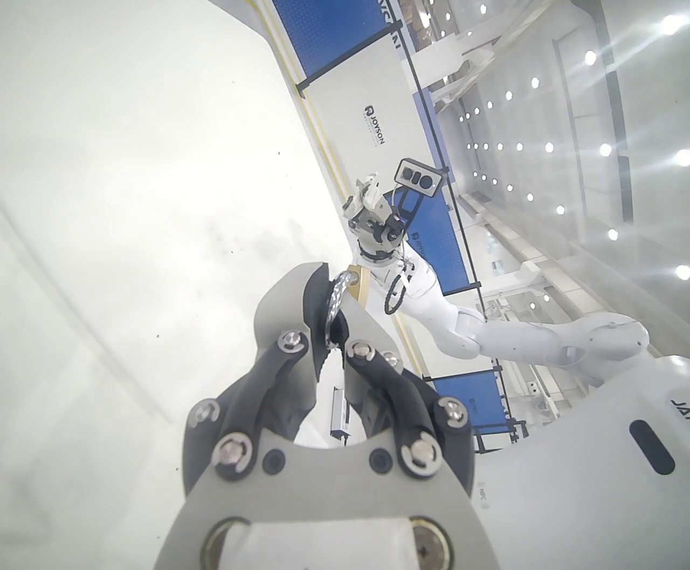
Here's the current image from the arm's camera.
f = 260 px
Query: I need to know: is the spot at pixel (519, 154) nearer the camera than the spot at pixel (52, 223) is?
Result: No.
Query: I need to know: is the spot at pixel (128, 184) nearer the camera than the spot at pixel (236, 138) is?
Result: Yes.
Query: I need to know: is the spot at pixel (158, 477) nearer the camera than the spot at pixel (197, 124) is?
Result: Yes.
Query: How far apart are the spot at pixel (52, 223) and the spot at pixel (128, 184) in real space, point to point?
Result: Roughly 3 in.
